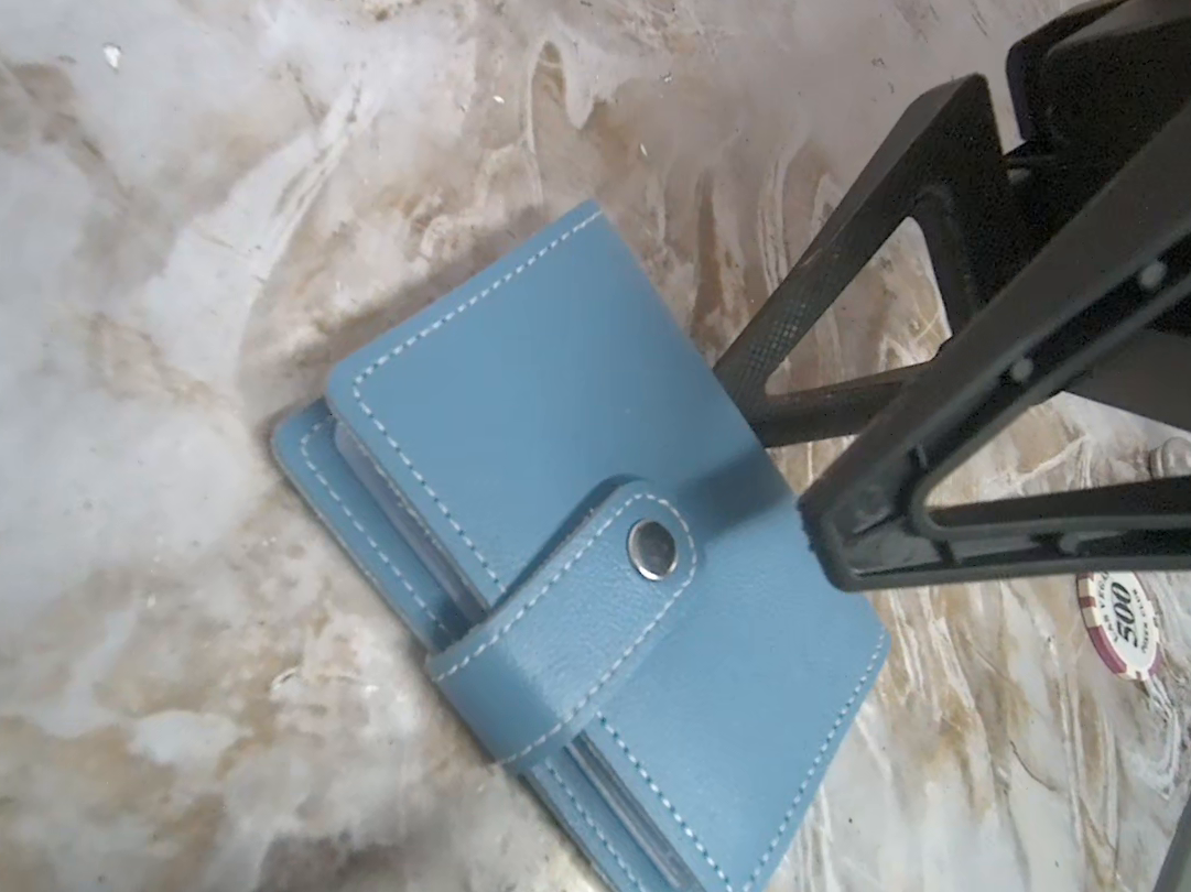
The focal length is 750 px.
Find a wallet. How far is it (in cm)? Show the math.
Pixel: (526, 458)
Opposite edges: (422, 311), (794, 836)
Apparent size = √((794 - 422)² + (836 - 311)²) = 643 px
Physical size ≈ 10.3 cm
Depth = focal length × physical size / apparent size = 750 × 10.3 / 643 = 12.0 cm
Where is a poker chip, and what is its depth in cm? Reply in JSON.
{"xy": [1121, 619], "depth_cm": 23.1}
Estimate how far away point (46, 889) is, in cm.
9.1
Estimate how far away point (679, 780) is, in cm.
12.0
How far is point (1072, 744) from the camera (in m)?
0.206
